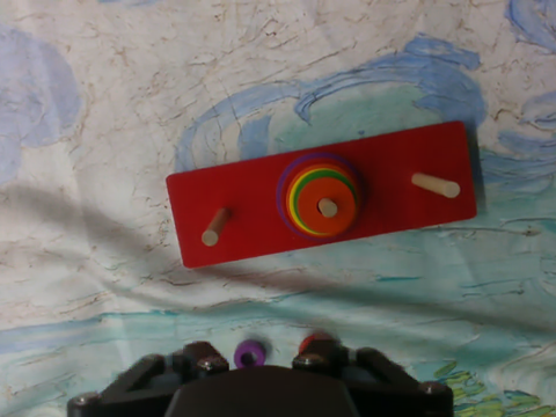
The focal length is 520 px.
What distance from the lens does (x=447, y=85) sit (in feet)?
1.03

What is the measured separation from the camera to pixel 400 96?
316mm

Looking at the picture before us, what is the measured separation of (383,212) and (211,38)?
0.15 metres

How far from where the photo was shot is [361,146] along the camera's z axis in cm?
31.1

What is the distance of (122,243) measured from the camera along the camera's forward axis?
1.064ft

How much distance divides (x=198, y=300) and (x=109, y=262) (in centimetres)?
6.0

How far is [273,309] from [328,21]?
179 millimetres

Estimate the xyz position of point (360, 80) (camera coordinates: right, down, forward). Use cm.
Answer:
(5.0, -7.7, 31.5)

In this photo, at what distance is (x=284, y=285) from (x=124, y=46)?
0.573ft

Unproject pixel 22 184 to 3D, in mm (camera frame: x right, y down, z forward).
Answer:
(-157, -15, 320)

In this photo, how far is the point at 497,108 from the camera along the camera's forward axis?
0.32m

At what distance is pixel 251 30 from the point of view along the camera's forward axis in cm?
31.2

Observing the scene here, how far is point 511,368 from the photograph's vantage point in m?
0.34

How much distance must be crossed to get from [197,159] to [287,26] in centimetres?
9.6

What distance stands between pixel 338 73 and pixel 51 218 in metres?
0.20

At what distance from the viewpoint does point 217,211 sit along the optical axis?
31.5 cm

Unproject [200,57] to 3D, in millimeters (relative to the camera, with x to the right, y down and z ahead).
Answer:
(-46, -91, 313)

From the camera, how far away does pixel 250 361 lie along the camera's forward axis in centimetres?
33.6
